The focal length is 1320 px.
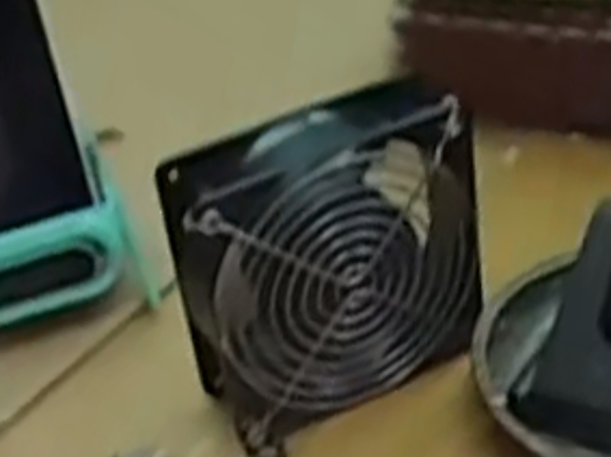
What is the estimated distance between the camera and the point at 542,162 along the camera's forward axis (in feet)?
2.230

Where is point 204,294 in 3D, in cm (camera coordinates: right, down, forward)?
(-3.9, 2.5, 51.0)

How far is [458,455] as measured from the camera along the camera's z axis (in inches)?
21.26

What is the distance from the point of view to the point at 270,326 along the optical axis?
51.7 cm

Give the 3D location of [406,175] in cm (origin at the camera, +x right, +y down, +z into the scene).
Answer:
(3.9, -2.0, 51.0)

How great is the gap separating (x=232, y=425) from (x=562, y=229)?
27.6cm

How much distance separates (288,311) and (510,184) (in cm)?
23.9

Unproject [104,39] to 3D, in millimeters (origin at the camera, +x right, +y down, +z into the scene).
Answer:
(-183, -172, 1210)

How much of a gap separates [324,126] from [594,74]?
214 mm

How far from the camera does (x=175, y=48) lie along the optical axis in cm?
117.7

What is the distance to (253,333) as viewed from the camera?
51.5 cm

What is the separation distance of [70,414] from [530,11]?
0.297 metres

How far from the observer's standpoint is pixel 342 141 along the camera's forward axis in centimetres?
52.1

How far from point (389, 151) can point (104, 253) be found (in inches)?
6.04

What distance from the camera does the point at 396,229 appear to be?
0.516m

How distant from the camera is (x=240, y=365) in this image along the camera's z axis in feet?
1.707

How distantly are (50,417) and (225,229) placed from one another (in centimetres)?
13.0

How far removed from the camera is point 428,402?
1.784 ft
